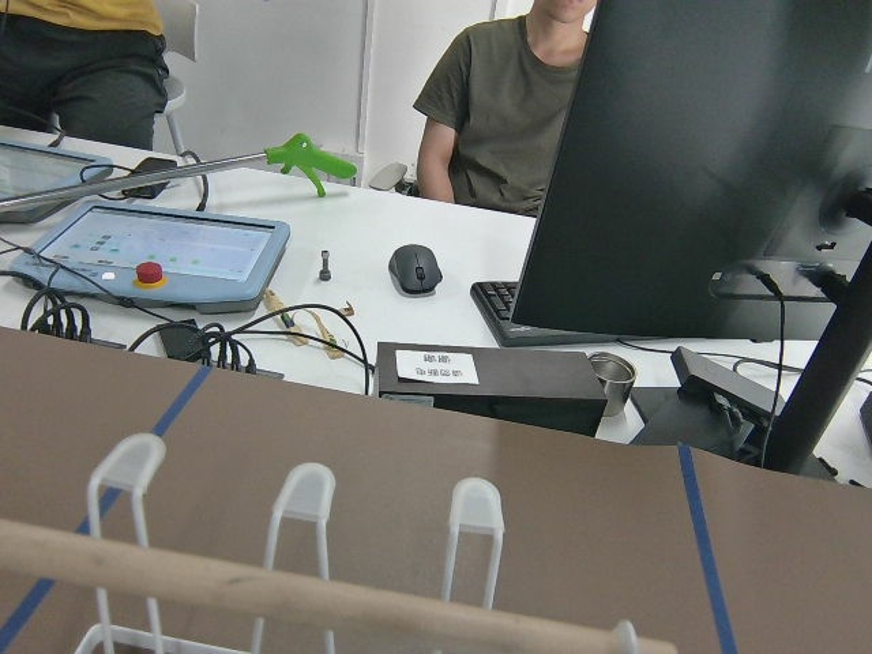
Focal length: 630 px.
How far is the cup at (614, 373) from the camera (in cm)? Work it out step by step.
Physical span ≈ 6.4 cm
Edge pixels: (609, 352), (623, 408)
Apparent span = sqrt((623 - 609)^2 + (408 - 352)^2) = 58 px
Depth = focal length * physical span / apparent span = 630 * 6.4 / 58 = 69.5 cm
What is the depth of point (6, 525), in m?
0.188
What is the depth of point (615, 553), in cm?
42.4
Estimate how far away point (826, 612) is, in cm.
40.6
